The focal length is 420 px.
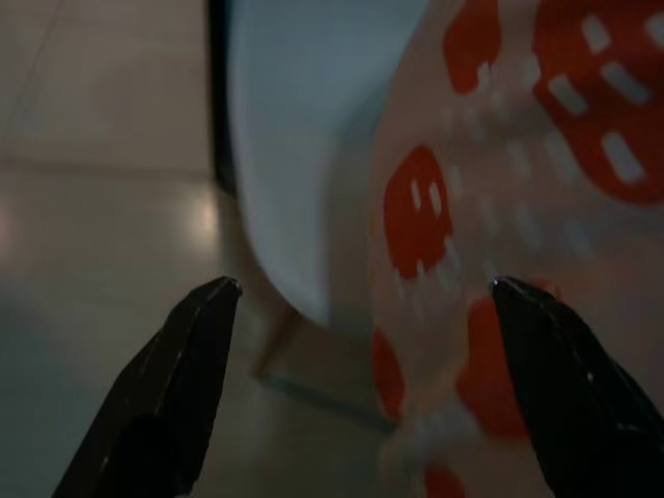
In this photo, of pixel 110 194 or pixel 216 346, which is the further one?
pixel 110 194

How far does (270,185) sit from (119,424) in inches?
17.26

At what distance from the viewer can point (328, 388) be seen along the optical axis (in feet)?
2.74

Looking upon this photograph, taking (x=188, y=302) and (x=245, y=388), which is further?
(x=245, y=388)

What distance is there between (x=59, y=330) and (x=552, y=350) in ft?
3.00

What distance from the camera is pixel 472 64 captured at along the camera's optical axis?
17.2 cm

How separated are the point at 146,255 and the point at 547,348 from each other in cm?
89.0

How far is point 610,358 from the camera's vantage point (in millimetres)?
78

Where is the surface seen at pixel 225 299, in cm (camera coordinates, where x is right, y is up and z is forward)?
(-2.7, -1.3, 10.2)

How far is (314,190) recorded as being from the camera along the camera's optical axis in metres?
0.51

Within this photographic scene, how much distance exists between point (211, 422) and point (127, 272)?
0.85 m

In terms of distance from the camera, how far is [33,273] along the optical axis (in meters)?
0.82

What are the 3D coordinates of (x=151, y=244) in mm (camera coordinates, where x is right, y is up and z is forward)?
(-384, 7, 879)

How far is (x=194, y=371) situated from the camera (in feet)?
0.26

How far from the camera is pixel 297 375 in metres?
0.83

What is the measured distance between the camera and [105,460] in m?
0.06

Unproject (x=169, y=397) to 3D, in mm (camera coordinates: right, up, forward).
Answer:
(-28, -25, 70)

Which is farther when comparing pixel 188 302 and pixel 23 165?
pixel 23 165

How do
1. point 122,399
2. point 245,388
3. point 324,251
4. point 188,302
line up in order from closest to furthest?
point 122,399 < point 188,302 < point 324,251 < point 245,388

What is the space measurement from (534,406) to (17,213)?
1.04 metres

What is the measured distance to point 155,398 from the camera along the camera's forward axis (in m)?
0.07

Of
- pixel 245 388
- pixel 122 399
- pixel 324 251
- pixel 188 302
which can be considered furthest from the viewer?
pixel 245 388
